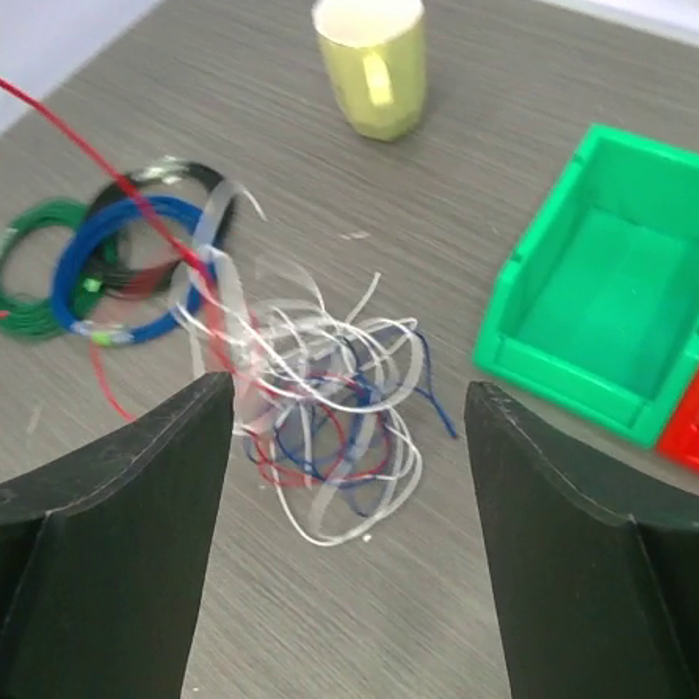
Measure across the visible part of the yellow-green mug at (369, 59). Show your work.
Real size ≈ 7.7 cm
Edges: (328, 71), (423, 45)
Size in the image = sqrt((423 - 328)^2 + (71 - 45)^2) = 98 px
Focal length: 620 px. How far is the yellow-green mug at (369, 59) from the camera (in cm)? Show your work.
Depth = focal length * real size / size in the image = 620 * 7.7 / 98 = 48.7 cm
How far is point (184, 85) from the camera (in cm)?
64.2
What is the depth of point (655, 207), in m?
0.436
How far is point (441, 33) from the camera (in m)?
0.610
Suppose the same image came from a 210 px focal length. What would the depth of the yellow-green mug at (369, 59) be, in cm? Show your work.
Depth = focal length * real size / size in the image = 210 * 7.7 / 98 = 16.5 cm
